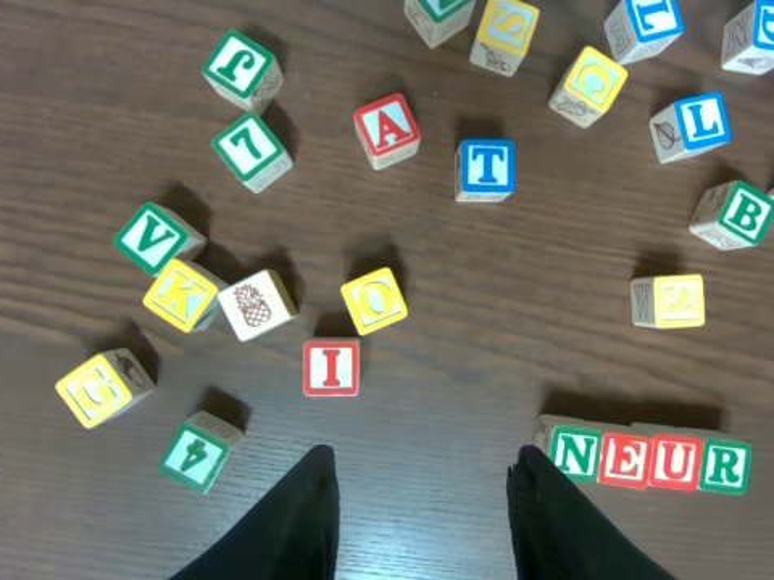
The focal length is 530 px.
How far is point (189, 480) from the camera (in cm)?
28.1
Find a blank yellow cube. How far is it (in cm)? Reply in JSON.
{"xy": [105, 385], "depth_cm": 27.8}
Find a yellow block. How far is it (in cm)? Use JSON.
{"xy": [374, 300], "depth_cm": 28.9}
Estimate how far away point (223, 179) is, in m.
0.313
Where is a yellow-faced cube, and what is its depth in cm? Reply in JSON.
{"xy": [668, 298], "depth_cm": 30.2}
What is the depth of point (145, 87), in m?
0.311
